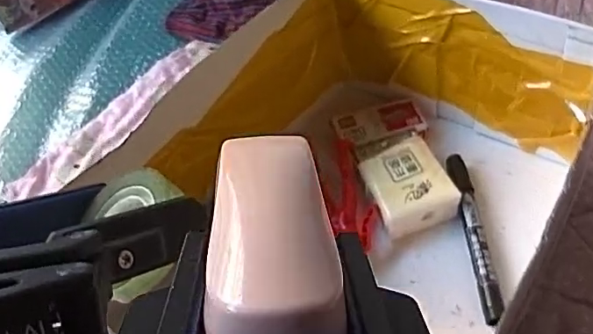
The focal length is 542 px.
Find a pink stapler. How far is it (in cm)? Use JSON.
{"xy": [273, 230], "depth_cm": 9.4}
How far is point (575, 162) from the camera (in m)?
0.219
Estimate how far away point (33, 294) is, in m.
0.093
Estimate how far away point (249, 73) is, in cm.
37.9
